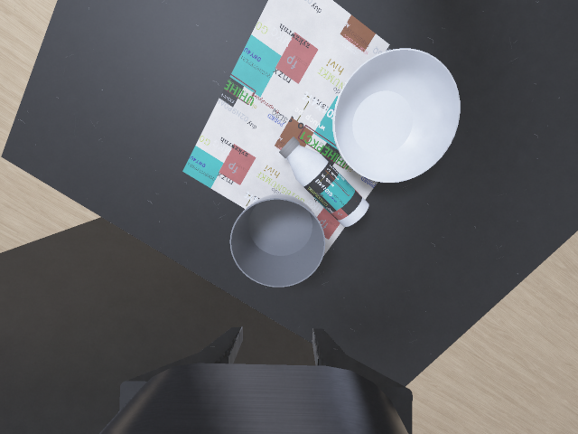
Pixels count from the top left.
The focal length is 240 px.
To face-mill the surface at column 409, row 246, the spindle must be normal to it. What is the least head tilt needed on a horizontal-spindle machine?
90°
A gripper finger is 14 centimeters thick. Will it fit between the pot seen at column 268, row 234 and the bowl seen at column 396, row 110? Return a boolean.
false
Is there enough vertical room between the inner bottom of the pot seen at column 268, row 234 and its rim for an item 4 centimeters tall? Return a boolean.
true
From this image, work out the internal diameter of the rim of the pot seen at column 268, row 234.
12 centimeters
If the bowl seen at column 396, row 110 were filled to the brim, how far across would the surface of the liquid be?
15 centimeters
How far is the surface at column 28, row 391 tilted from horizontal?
90°
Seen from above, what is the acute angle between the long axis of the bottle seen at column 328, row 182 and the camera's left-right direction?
44°
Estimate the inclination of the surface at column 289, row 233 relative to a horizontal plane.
0°
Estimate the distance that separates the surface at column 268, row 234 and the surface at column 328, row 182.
14 centimeters
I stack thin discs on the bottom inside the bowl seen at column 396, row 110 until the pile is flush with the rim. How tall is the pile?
5 centimeters
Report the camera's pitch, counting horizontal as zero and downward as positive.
74°
